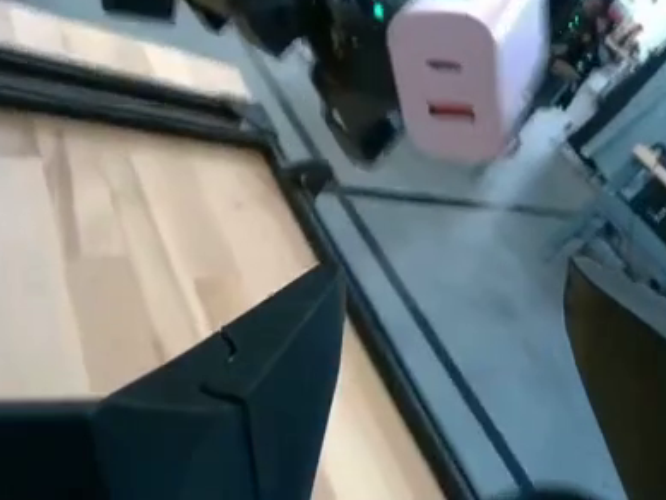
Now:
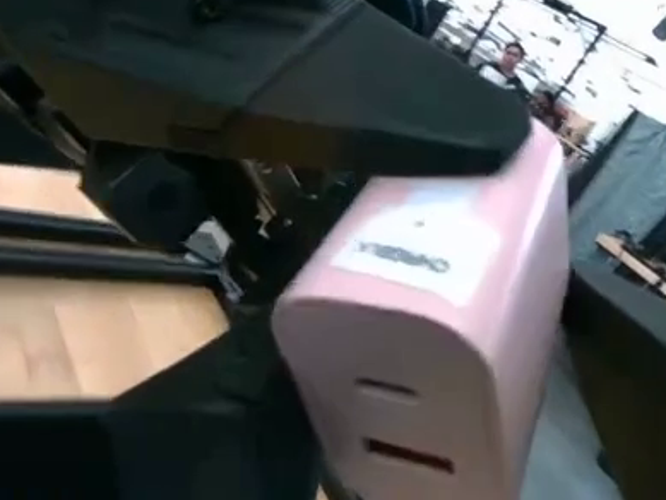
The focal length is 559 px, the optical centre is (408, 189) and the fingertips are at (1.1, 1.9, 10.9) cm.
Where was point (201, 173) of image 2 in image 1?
[301, 3]
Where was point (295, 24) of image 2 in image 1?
out of view
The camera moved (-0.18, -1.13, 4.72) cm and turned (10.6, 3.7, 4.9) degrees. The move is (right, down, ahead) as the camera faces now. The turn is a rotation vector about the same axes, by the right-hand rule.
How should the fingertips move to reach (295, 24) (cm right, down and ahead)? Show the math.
Match in image 1: out of view, so can't triangulate
Estimated depth ≈ 9.2 cm
Right of the camera = (x − centre x) × depth / focal length = (295 − 408) × 9.2 / 559 = -1.9 cm
Down from the camera = (y − centre y) × depth / focal length = (24 − 189) × 9.2 / 559 = -2.7 cm
From the fingertips = (right, down, depth) − fingertips = (-1.9, -2.7, 9.2) − (1.1, 1.9, 10.9) = (-3.0, -4.6, -1.7) cm
Would the fingertips close on that exact spot? no
